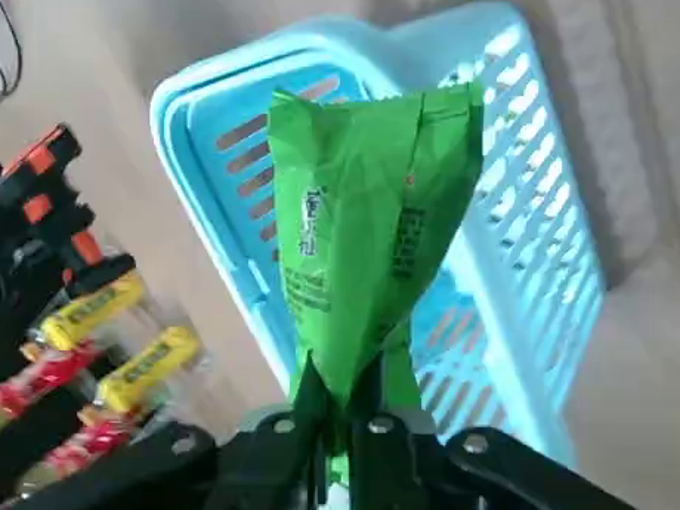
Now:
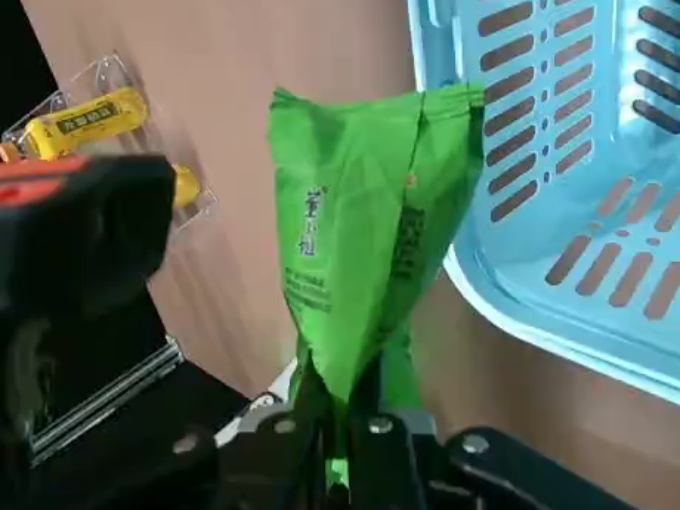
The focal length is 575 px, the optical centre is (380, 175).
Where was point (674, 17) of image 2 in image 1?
hidden
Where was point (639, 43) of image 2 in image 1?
hidden
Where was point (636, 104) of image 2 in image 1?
hidden
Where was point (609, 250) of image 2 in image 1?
[426, 378]
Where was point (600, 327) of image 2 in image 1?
hidden
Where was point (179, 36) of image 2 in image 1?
[148, 227]
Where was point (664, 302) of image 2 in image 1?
[451, 418]
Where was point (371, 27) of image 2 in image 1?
hidden
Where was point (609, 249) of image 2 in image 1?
[426, 377]
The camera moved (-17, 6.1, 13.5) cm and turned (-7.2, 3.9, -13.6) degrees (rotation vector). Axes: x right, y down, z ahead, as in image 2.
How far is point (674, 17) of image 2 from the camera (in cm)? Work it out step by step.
Match in image 1: hidden, so can't triangulate
Depth ≈ 37.0 cm
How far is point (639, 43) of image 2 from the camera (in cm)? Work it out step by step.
Match in image 1: hidden, so can't triangulate
Depth ≈ 39.2 cm
